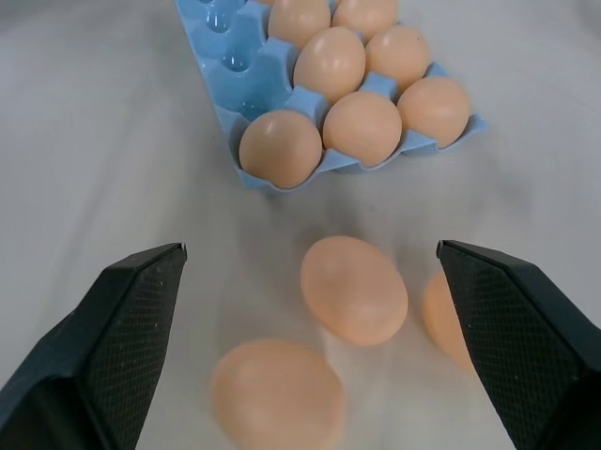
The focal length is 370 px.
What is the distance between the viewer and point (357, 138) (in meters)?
0.194

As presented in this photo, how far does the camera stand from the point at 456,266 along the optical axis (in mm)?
94

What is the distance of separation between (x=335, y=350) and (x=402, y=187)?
106mm

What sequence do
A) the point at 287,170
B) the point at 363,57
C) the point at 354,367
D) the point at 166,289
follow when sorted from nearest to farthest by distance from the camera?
the point at 166,289 → the point at 354,367 → the point at 287,170 → the point at 363,57

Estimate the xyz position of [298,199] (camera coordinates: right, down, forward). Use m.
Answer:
(0.002, -0.014, 0.210)

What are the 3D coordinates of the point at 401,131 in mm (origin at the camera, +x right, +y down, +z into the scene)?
(60, -52, 208)

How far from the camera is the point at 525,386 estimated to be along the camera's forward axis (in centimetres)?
6.6

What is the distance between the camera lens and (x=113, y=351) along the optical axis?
6.1cm

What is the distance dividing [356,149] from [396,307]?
0.291 feet

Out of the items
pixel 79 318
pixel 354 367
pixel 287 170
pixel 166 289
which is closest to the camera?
pixel 79 318

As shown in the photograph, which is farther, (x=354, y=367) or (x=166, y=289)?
(x=354, y=367)

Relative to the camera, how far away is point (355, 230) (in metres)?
0.199

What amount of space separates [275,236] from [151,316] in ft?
0.398

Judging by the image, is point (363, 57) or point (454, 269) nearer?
point (454, 269)

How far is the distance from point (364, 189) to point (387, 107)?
0.047m

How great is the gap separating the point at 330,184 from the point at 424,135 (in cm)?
5.9

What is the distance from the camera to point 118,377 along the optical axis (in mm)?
63

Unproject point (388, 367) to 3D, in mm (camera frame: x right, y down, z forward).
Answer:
(39, 59, 152)

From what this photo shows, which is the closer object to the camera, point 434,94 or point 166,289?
point 166,289

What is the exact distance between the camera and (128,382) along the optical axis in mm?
66

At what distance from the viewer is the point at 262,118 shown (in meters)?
0.190

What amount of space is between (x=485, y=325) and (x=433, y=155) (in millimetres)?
169

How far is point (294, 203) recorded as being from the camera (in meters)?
0.209
